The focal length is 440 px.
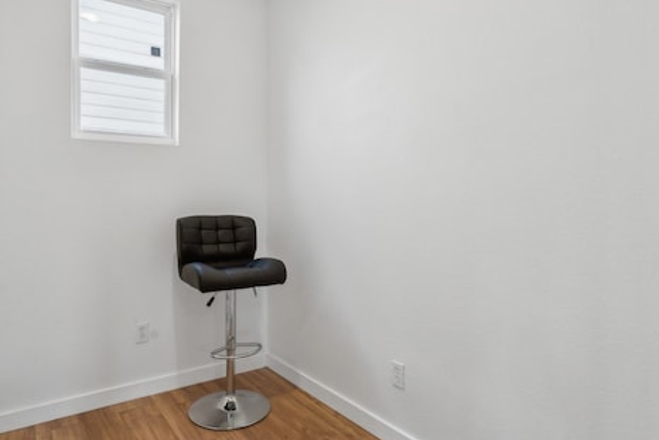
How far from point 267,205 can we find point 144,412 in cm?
143

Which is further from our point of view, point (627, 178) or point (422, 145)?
point (422, 145)

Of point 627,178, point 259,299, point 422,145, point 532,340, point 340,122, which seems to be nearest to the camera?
point 627,178

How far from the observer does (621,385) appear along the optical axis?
136cm

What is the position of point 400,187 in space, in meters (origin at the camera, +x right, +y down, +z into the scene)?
(0.33, -0.15, 2.04)

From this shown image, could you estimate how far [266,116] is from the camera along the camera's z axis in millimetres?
3012

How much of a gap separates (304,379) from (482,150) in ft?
5.79

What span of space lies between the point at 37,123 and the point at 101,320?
3.63 ft

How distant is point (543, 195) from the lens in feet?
4.99

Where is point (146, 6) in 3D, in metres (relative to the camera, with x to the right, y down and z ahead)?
(-1.11, -1.30, 2.56)

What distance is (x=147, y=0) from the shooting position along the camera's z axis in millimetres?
2548

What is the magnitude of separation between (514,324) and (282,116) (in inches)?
75.1

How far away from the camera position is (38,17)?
216 centimetres

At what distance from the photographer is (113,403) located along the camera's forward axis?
248 cm

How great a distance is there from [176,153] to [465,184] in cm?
174

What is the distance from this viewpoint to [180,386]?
8.94 ft

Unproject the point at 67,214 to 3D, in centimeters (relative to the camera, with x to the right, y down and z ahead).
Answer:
(-140, -3, 229)

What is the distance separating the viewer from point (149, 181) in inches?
100

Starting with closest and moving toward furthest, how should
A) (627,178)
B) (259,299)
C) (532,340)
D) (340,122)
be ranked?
(627,178)
(532,340)
(340,122)
(259,299)

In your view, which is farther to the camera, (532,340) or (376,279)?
(376,279)

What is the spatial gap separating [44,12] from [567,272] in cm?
267

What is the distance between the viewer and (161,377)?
266cm
